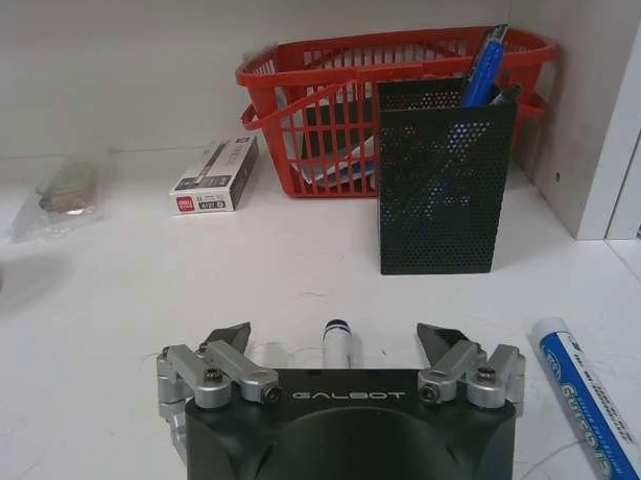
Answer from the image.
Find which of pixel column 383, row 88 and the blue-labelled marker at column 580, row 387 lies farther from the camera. Pixel column 383, row 88.
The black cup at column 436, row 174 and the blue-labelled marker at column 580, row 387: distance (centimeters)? Approx. 12.5 centimeters.
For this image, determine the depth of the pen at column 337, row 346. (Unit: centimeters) Approx. 21.3 centimeters.
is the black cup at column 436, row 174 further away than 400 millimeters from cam No.
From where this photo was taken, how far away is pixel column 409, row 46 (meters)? Approx. 0.434 meters.
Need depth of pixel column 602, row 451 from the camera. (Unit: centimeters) Approx. 15.6 centimeters.
